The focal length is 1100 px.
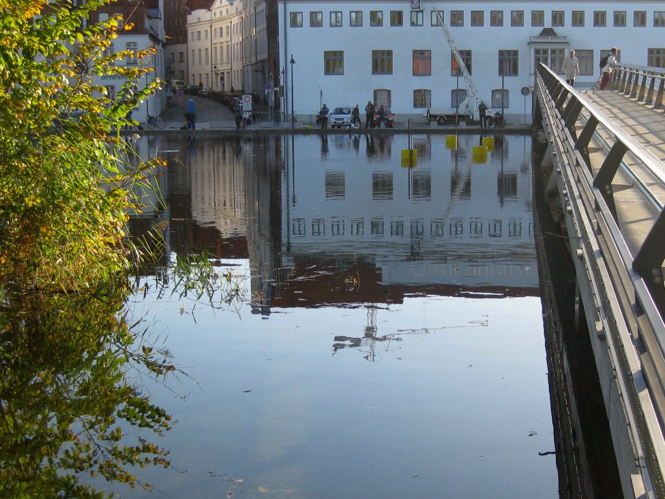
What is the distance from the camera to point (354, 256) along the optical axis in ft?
55.8

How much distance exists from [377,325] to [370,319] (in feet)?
1.31

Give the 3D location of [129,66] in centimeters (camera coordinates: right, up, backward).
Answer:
(-228, 206, -1275)

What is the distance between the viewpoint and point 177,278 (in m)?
15.0

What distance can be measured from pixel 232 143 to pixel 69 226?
44.2 metres

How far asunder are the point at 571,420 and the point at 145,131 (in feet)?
191

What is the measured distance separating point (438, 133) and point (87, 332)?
5489cm

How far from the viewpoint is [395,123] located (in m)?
75.5

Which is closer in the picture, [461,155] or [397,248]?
[397,248]

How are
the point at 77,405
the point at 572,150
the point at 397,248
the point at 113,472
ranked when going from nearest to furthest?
the point at 113,472 → the point at 77,405 → the point at 572,150 → the point at 397,248

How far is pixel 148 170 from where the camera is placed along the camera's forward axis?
534 inches

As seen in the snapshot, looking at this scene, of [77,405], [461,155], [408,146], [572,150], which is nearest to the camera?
[77,405]

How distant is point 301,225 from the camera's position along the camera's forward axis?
20.6m

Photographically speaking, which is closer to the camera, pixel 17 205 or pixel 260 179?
pixel 17 205

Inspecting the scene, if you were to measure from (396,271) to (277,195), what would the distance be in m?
11.3

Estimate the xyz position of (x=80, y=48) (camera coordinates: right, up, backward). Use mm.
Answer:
(-2658, 2120, -11982)

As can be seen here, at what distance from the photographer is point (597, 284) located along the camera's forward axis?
695cm

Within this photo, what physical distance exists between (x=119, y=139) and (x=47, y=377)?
166 inches

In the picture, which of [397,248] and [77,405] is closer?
[77,405]

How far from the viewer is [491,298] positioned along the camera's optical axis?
534 inches

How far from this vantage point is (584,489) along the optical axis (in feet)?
21.8

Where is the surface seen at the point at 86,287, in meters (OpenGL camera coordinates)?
(-2.87, -0.45, -13.11)

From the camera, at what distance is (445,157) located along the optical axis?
41893mm
